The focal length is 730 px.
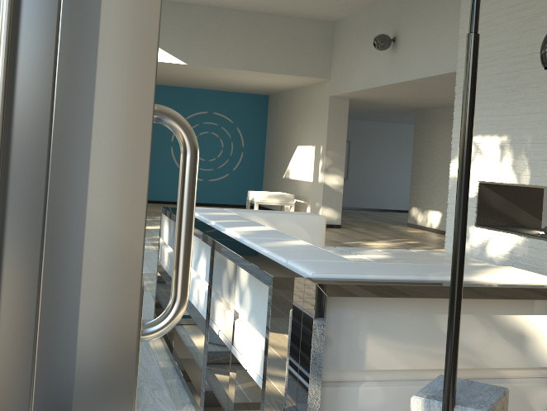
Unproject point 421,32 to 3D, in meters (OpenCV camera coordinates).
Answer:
(1.64, -1.91, 7.98)

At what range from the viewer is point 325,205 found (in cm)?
1089

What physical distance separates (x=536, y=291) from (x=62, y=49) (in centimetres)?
161

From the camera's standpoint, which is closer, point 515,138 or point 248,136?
point 515,138

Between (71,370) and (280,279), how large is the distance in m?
1.19

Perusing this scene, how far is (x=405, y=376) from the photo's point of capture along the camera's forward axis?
1.98 meters

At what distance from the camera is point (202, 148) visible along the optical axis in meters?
13.8

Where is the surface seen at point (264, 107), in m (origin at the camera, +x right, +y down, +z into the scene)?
(-0.17, -1.90, 14.05)

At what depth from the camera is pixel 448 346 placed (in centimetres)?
145

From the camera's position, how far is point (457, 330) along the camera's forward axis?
1.45 metres

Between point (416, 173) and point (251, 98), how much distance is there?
3.68m

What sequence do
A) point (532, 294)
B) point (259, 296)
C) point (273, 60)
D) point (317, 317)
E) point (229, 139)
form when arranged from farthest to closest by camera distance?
1. point (229, 139)
2. point (273, 60)
3. point (259, 296)
4. point (532, 294)
5. point (317, 317)

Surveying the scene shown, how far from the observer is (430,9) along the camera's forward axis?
7796mm

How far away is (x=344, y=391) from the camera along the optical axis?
75.6 inches

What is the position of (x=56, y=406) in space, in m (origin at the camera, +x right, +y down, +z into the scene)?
(-0.19, 0.18, 0.68)

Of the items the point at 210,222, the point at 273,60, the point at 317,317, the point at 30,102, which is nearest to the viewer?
the point at 30,102

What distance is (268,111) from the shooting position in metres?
14.0

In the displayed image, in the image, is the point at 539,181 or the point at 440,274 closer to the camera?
the point at 440,274

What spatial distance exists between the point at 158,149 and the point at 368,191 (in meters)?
4.89

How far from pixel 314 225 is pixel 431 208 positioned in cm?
795

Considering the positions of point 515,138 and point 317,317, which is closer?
point 317,317

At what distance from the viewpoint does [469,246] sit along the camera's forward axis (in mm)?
6572

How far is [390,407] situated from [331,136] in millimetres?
9014
